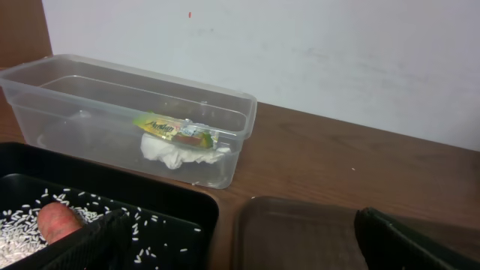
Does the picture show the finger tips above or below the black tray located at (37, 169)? below
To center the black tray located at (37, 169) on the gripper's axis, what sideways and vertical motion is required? 9.4 in to the left, 3.4 in down
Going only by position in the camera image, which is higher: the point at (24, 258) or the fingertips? the fingertips
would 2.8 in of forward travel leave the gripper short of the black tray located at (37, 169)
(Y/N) Y
